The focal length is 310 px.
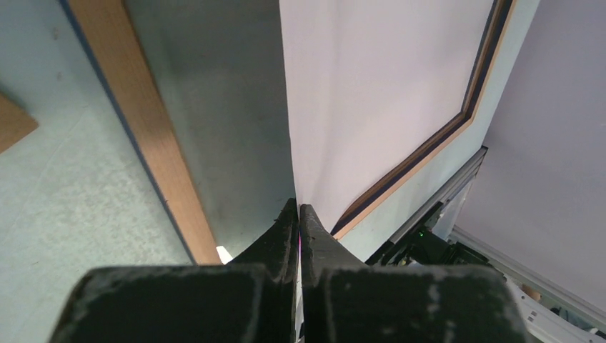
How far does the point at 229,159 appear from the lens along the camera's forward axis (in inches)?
7.37

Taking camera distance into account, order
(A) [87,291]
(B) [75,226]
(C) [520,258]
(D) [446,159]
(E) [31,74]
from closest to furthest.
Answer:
(A) [87,291] < (E) [31,74] < (B) [75,226] < (D) [446,159] < (C) [520,258]

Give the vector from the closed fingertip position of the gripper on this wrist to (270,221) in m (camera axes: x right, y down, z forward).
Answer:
(-0.026, 0.021, 0.097)

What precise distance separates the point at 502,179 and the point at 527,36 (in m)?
0.326

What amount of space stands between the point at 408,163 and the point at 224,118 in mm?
269

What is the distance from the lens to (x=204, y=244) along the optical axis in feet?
0.595

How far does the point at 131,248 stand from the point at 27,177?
6.5 cm

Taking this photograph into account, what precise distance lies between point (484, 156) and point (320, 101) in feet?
2.185

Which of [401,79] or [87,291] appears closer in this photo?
[87,291]

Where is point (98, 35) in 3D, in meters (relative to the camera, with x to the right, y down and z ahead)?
(-0.069, -0.046, 0.102)

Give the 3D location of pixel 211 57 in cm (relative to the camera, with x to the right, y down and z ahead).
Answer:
(-4.5, -5.6, 14.9)

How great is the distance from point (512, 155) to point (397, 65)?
571mm

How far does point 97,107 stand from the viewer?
0.411 feet

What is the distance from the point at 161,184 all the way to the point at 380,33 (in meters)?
0.187

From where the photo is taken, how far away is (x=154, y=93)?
0.403 feet

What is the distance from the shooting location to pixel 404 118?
32.5 centimetres

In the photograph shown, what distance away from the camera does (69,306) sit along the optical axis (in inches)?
1.25

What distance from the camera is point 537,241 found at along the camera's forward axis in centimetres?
74.1

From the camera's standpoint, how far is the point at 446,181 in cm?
59.2

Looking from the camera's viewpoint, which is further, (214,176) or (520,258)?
(520,258)

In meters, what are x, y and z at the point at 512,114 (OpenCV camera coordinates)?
(0.439, -0.123, 0.644)

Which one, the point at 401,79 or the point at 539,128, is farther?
the point at 539,128

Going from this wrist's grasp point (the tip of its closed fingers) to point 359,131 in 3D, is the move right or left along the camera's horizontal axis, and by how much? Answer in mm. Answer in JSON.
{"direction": "right", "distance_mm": 51}

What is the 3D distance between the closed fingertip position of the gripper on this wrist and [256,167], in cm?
6.9

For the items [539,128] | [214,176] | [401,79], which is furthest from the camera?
[539,128]

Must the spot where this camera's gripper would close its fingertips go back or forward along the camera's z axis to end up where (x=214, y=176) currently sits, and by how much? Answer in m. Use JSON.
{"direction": "forward", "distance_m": 0.035}

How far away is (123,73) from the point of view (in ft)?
0.366
